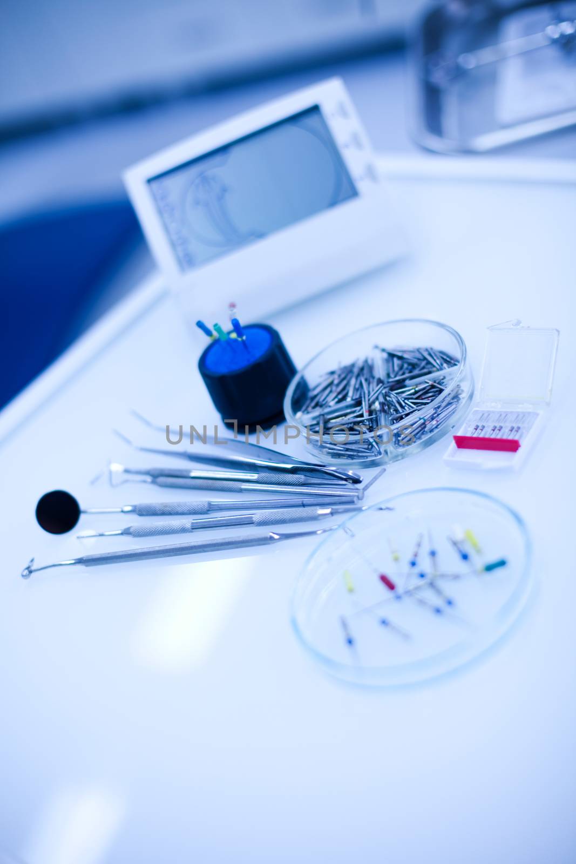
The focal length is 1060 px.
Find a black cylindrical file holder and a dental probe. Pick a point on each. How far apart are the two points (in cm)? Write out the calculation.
Black cylindrical file holder: at (248, 376), depth ≈ 53.5 cm
Dental probe: at (176, 548), depth ≈ 49.3 cm
Offset across the image ≈ 8.8 cm
Depth offset = 53.5 - 49.3 = 4.2 cm
Straight-line distance = √(offset across the image² + depth offset²) = √(8.8² + 4.2²) = 9.8 cm
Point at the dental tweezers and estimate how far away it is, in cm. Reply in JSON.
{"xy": [250, 462], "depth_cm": 52.3}
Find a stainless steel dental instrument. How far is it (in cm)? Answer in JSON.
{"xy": [70, 510], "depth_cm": 53.3}
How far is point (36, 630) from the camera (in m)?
0.495
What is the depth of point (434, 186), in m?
0.694
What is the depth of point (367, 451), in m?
0.500
